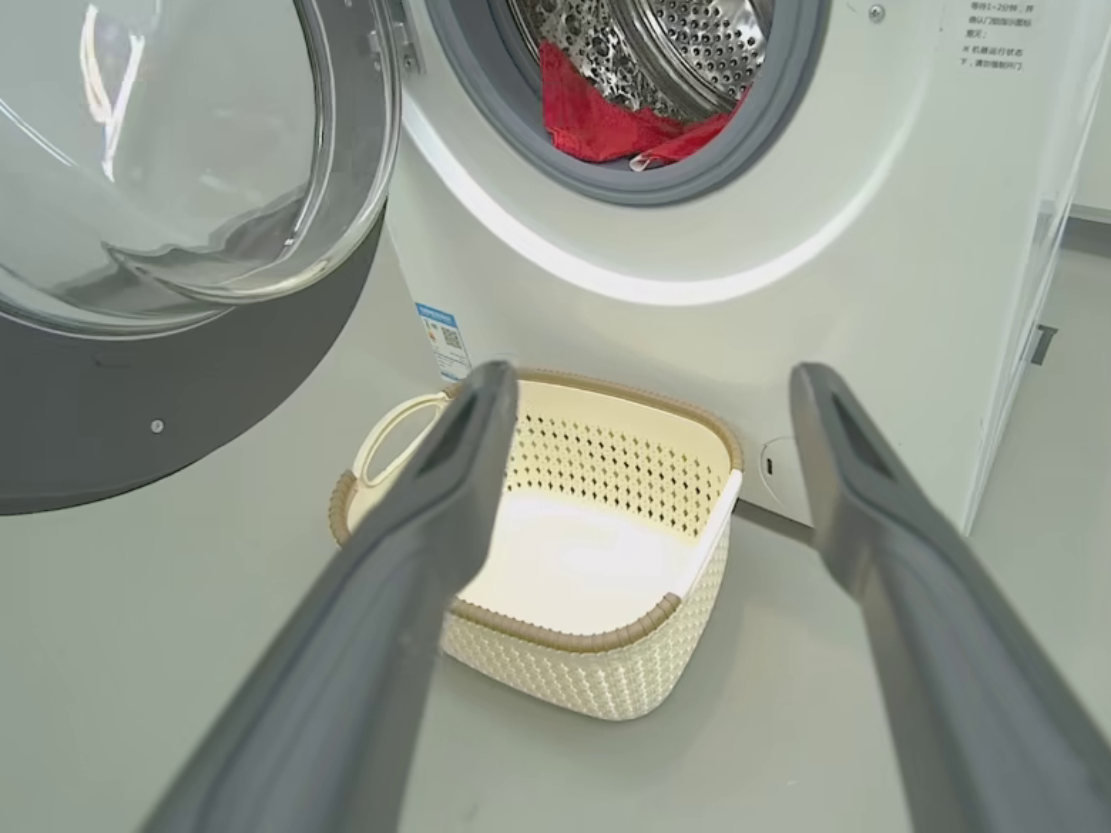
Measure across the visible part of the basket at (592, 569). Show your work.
True size ≈ 25.2 cm
Edge pixels: (552, 703), (645, 393)
Apparent size = √((645 − 552)² + (703 − 393)²) = 324 px
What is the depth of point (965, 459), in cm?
48.7
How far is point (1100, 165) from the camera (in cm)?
85.2
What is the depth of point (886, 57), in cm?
38.4
